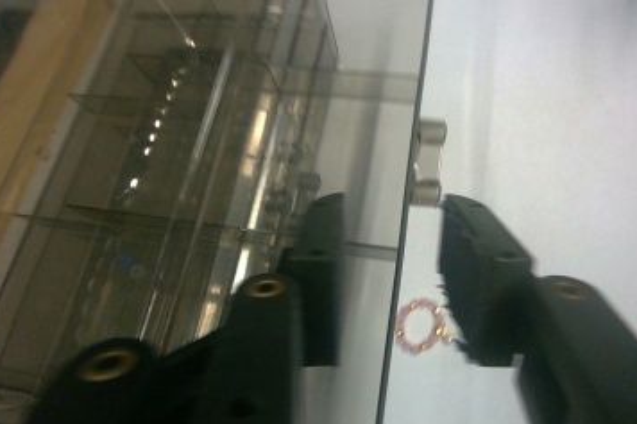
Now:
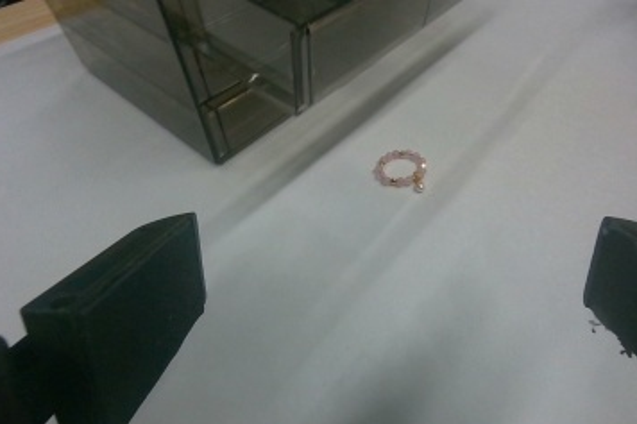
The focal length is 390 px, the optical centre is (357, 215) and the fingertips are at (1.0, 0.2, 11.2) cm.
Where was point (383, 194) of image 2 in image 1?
[420, 362]
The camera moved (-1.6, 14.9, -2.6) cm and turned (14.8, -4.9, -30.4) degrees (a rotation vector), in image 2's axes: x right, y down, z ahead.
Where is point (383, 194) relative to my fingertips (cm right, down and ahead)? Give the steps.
Same point in image 1: (420, 362)
Lens distortion: small
Without the rotation = (420, 362) rotated by (-14.8, 4.9, 30.4) degrees = (339, 514)
Disparity in y = 514 − 194 = 320 px
Pixels from centre = 514 − 215 = 299 px
Depth = (focal length × move down − pixels from centre × move ahead) ÷ disparity = (390 × 14.9 − 299 × (-2.6)) ÷ 320 = (5811 − (-777.4)) ÷ 320 = 6588.4 ÷ 320 = 20.6 cm
Right of the camera = (x − centre x) × depth ÷ focal length = (383 − 357) × 20.6 ÷ 390 = 1.4 cm
Down from the camera = (y − centre y) × depth ÷ focal length = (194 − 215) × 20.6 ÷ 390 = -1.1 cm
Offset = (right, down, depth) − fingertips = (1.4, -1.1, 20.6) − (1.0, 0.2, 11.2) = (0.4, -1.3, 9.4) cm
Between the fingers? no
